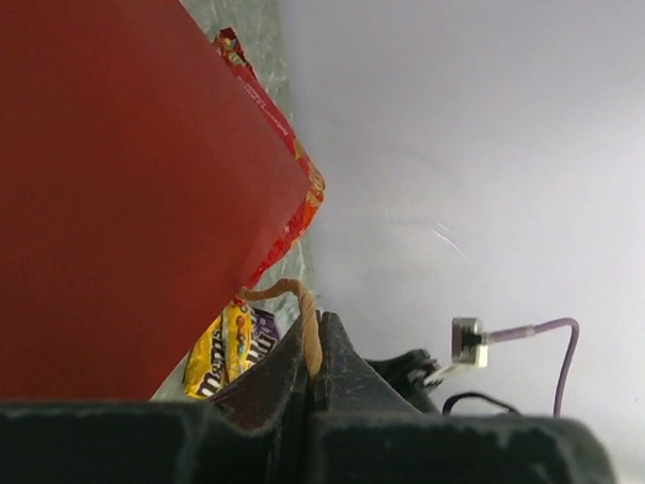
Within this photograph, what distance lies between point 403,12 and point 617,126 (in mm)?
304

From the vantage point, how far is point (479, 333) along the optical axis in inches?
16.48

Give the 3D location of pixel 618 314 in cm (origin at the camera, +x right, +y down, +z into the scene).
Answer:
(41.4, 10.0, 65.1)

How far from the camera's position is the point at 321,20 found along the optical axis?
685 millimetres

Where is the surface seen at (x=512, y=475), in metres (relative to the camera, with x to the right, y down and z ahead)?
(0.013, 0.016, 0.031)

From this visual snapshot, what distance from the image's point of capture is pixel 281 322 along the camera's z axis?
0.672 meters

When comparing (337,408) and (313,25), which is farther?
(313,25)

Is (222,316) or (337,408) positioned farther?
(222,316)

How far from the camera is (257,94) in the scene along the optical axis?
516 mm

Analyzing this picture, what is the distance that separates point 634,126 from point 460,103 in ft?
0.691

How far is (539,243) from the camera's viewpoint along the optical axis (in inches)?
26.01

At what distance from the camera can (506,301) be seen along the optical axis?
711 millimetres

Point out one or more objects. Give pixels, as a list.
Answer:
- red bag wall (85, 185)

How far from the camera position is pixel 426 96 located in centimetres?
65.8

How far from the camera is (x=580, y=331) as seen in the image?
68.2 centimetres

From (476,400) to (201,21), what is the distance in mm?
684

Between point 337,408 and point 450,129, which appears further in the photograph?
point 450,129

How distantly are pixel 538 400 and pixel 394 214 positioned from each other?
38.2cm
